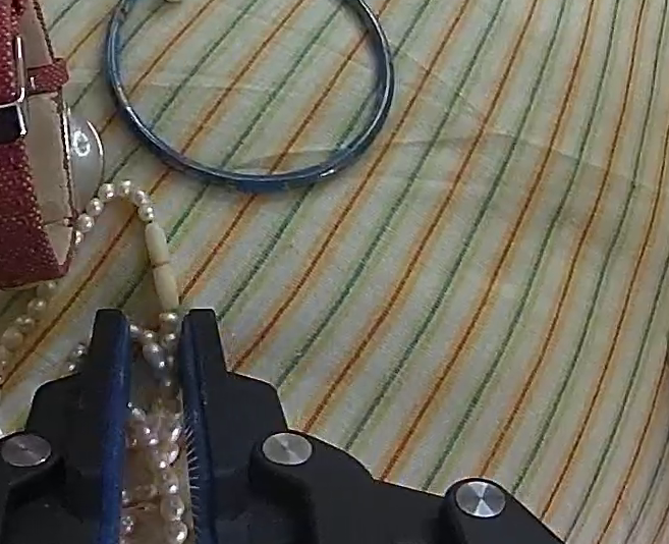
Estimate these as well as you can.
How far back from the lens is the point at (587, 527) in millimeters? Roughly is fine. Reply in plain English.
Maybe 131 mm.
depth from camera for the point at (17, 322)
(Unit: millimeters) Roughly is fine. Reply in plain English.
I'd say 114 mm.
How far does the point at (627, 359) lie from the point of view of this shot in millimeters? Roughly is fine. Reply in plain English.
Estimated at 145 mm.
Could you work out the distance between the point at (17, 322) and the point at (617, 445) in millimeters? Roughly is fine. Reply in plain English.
I get 139 mm.
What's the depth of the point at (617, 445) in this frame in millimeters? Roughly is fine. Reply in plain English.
Depth: 138 mm.
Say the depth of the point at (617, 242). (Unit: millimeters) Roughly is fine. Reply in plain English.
The depth is 154 mm.
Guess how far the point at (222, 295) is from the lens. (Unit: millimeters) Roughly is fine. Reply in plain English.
It's roughly 126 mm from the lens.
